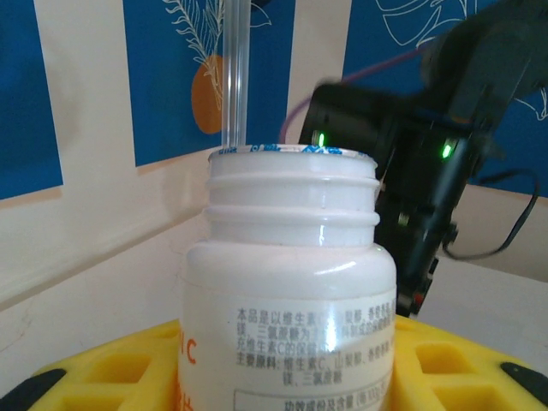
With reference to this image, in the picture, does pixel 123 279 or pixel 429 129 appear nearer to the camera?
pixel 429 129

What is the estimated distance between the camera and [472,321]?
437 millimetres

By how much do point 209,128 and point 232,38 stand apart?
19.3 centimetres

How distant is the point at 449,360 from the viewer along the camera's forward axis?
6.5 cm

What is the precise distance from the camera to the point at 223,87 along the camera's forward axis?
0.735m

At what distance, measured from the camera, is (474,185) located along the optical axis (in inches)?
23.58

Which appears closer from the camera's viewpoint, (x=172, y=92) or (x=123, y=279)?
(x=123, y=279)

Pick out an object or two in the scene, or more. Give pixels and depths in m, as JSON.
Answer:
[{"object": "white bottle", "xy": [292, 282], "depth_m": 0.050}]

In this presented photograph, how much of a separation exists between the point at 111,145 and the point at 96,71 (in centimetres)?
10.6

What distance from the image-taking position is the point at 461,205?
0.617 meters

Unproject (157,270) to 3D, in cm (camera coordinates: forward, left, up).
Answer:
(50.0, 17.4, -9.7)

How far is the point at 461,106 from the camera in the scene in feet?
0.655

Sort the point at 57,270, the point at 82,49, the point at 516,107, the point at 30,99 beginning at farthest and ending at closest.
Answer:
the point at 516,107 > the point at 57,270 > the point at 82,49 > the point at 30,99

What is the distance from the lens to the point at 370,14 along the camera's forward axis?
23.74 inches

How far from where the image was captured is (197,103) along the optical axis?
666 millimetres

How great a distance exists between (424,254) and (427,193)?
0.150ft

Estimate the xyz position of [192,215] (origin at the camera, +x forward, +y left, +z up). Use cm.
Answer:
(72.4, 17.7, -2.2)

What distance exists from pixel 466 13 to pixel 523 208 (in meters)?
0.339
